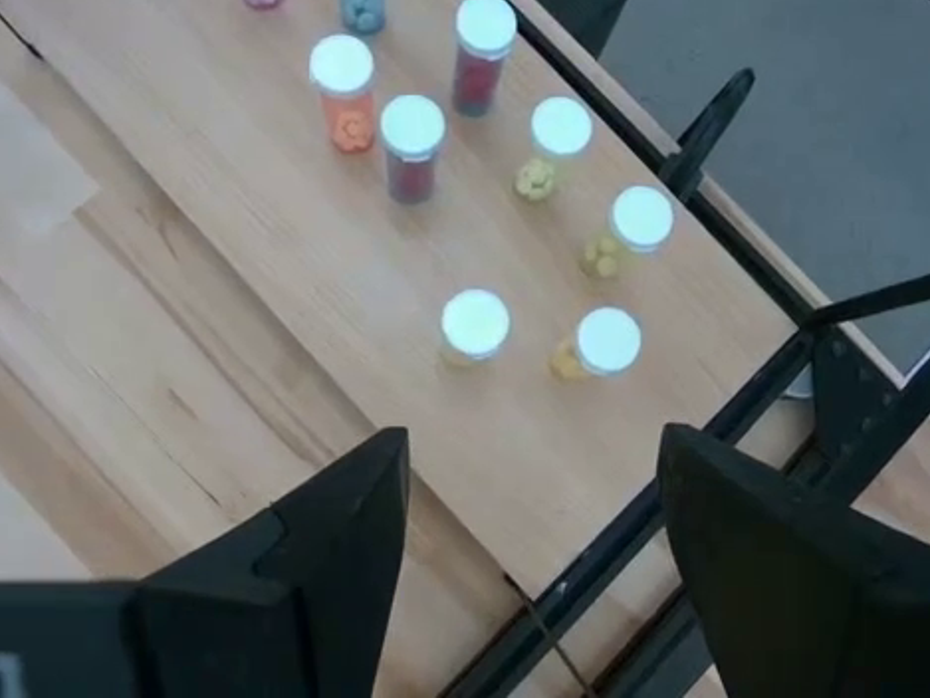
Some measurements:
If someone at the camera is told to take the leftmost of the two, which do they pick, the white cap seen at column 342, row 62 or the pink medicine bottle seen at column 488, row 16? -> The white cap.
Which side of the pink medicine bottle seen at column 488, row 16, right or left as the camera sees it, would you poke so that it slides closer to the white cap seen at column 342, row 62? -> Right.
